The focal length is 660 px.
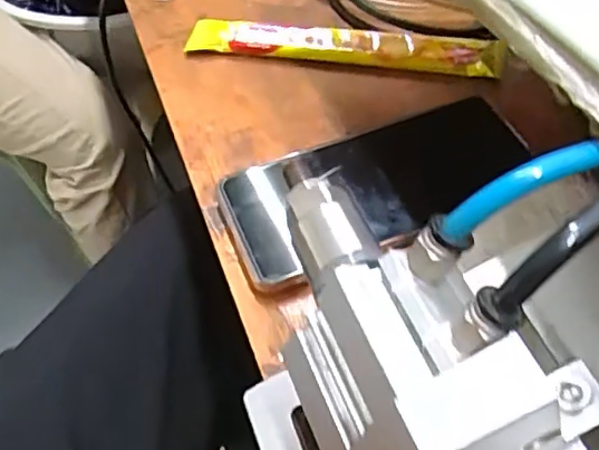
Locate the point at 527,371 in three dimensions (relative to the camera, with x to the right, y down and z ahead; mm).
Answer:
(59, 38, 168)

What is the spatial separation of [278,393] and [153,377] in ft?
0.641

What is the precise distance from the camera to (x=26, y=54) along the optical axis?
813mm

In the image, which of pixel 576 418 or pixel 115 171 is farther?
pixel 115 171

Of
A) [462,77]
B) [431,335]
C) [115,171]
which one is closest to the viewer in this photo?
[431,335]

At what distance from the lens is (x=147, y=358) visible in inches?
17.03

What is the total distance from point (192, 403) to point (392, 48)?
0.866 feet

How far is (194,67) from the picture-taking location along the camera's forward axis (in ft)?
1.418

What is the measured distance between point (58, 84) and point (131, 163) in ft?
0.500

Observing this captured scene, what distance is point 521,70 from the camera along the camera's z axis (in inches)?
16.26

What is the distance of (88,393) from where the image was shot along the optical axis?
42.8 cm

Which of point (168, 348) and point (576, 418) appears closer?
point (576, 418)

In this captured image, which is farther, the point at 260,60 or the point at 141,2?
the point at 141,2

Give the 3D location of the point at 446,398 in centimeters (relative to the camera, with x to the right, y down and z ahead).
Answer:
(3.9, 4.5, 17.2)

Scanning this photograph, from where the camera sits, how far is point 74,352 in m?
0.424

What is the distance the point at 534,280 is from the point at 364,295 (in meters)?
0.051

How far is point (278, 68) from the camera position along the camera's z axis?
0.422 meters

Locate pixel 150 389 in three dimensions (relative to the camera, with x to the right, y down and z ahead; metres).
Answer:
(-0.097, 0.107, 0.434)

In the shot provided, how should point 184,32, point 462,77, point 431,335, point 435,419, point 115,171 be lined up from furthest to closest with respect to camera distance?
point 115,171 → point 184,32 → point 462,77 → point 431,335 → point 435,419

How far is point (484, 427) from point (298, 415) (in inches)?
4.14

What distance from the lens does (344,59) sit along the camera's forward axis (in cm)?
42.0

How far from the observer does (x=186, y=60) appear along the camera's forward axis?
0.436m

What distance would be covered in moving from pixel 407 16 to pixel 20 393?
0.351 m
